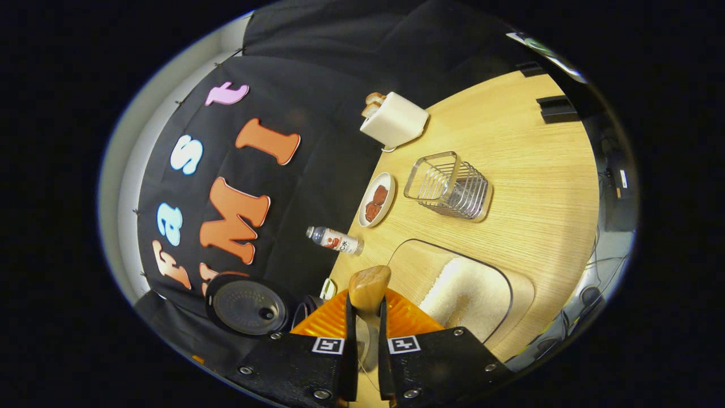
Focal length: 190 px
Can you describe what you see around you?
I see a light wooden table with a white toaster holding bread, a wire basket, a small white dish of reddish-brown food, a bottle and a tray or board. Behind it hangs a dark cloth with large colorful letters on it. My gripper is at the bottom of the view, with something with a rounded wooden end between its orange fingers.
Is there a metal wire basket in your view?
Yes, there is.
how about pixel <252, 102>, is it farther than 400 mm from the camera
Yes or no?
Yes
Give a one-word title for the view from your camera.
Breakfast
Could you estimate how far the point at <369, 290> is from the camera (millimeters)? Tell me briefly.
About 103 mm.
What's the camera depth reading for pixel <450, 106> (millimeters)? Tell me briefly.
The camera is 408 mm from pixel <450, 106>.
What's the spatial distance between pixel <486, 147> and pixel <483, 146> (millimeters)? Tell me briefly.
~8 mm
